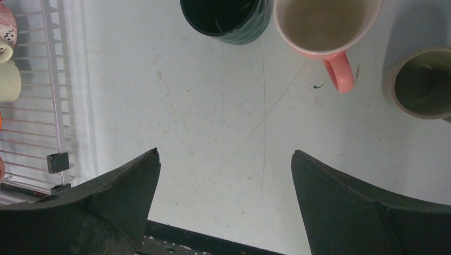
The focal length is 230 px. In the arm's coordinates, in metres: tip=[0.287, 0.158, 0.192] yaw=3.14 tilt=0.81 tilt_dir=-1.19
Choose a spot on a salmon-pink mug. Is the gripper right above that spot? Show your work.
Salmon-pink mug: pixel (325, 26)
Where the gripper would land: (274, 120)
Error right in the picture ~ 0.059 m
Error up in the picture ~ 0.118 m
Picture right, in the arm's axes = (cos(yaw), sin(yaw)) = (cos(3.14), sin(3.14)) = (-1.000, 0.002)
Picture up, in the arm's axes = (-sin(yaw), cos(yaw)) = (-0.002, -1.000)
Move = error right * picture right + error up * picture up = 0.059 * (-1.000, 0.002) + 0.118 * (-0.002, -1.000) = (-0.059, -0.118) m
Goal = tip + move = (0.287, 0.158) + (-0.059, -0.118) = (0.228, 0.040) m
Length of the move = sqrt((-0.059)**2 + (-0.118)**2) = 0.132 m
Lined up (within 0.02 m)? 0.132 >= 0.02, so no
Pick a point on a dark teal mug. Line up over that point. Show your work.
Dark teal mug: pixel (226, 18)
Where the gripper would land: (274, 120)
Error right in the picture ~ -0.069 m
Error up in the picture ~ 0.139 m
Picture right, in the arm's axes = (cos(yaw), sin(yaw)) = (cos(3.14), sin(3.14)) = (-1.000, 0.002)
Picture up, in the arm's axes = (-sin(yaw), cos(yaw)) = (-0.002, -1.000)
Move = error right * picture right + error up * picture up = -0.069 * (-1.000, 0.002) + 0.139 * (-0.002, -1.000) = (0.069, -0.139) m
Goal = tip + move = (0.287, 0.158) + (0.069, -0.139) = (0.356, 0.019) m
Length of the move = sqrt(0.069**2 + (-0.139)**2) = 0.155 m
Lined up to begin with (within 0.02 m)? 0.155 >= 0.02, so no
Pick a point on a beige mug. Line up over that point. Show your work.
Beige mug: pixel (423, 82)
Where the gripper would land: (274, 120)
Error right in the picture ~ 0.162 m
Error up in the picture ~ 0.050 m
Picture right, in the arm's axes = (cos(yaw), sin(yaw)) = (cos(3.14), sin(3.14)) = (-1.000, 0.002)
Picture up, in the arm's axes = (-sin(yaw), cos(yaw)) = (-0.002, -1.000)
Move = error right * picture right + error up * picture up = 0.162 * (-1.000, 0.002) + 0.050 * (-0.002, -1.000) = (-0.162, -0.050) m
Goal = tip + move = (0.287, 0.158) + (-0.162, -0.050) = (0.125, 0.108) m
Length of the move = sqrt((-0.162)**2 + (-0.050)**2) = 0.170 m
Lined up to begin with (within 0.02 m)? 0.170 >= 0.02, so no
